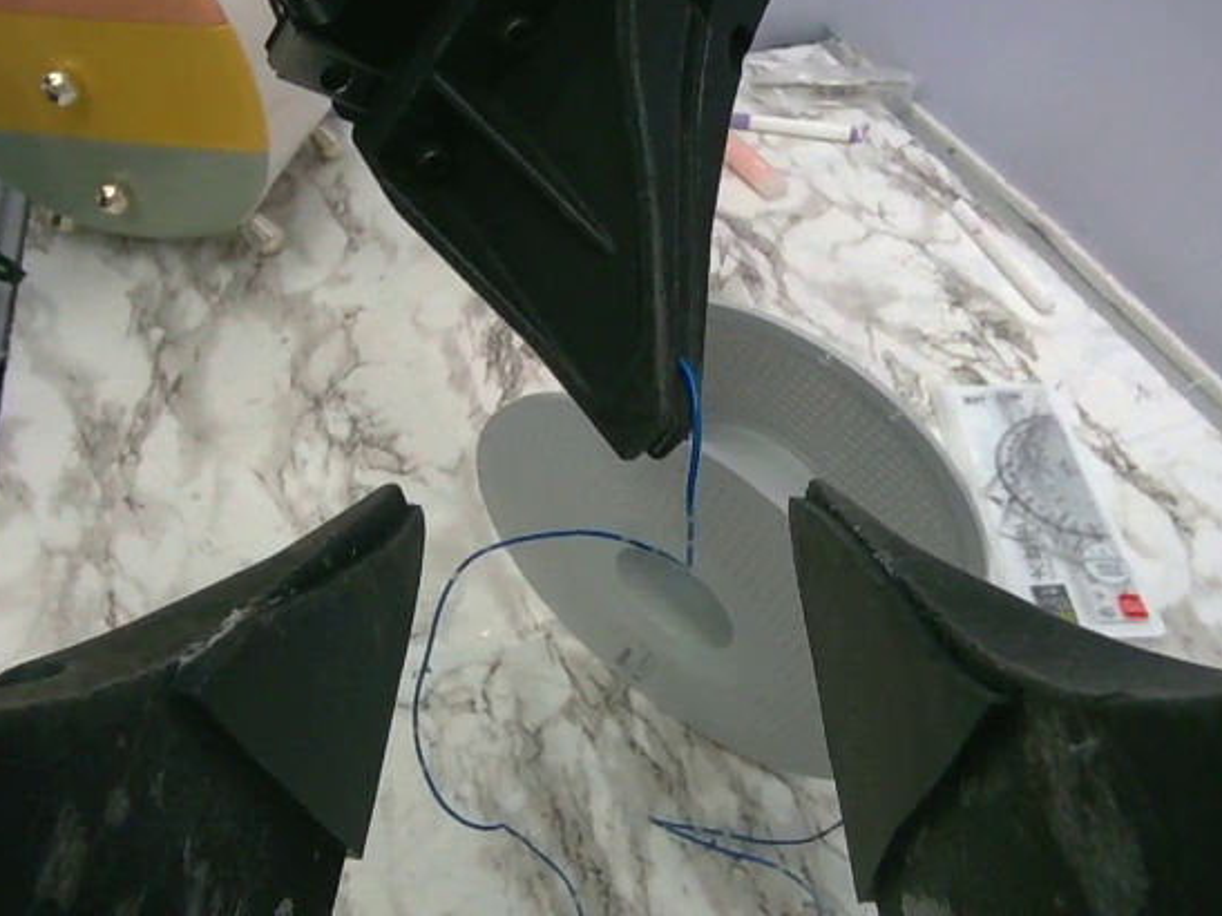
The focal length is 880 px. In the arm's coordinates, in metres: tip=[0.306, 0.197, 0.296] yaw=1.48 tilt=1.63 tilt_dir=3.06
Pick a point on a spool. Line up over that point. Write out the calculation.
Spool: at (707, 637)
Going straight down, the gripper lands at: (592, 913)
Gap right in the image ~ 0.044 m
Gap up in the image ~ 0.081 m
Image right, in the arm's axes = (cos(yaw), sin(yaw)) = (cos(1.48), sin(1.48)) = (0.091, 0.996)
Image up, in the arm's axes = (-sin(yaw), cos(yaw)) = (-0.996, 0.091)
Move = gap right * image right + gap up * image up = 0.044 * (0.091, 0.996) + 0.081 * (-0.996, 0.091) = (-0.077, 0.051) m
Target = tip + move = (0.306, 0.197) + (-0.077, 0.051) = (0.229, 0.248) m
Length of the move = sqrt((-0.077)**2 + 0.051**2) = 0.092 m
Lined up before the move (within 0.02 m)? 0.092 >= 0.02, so no
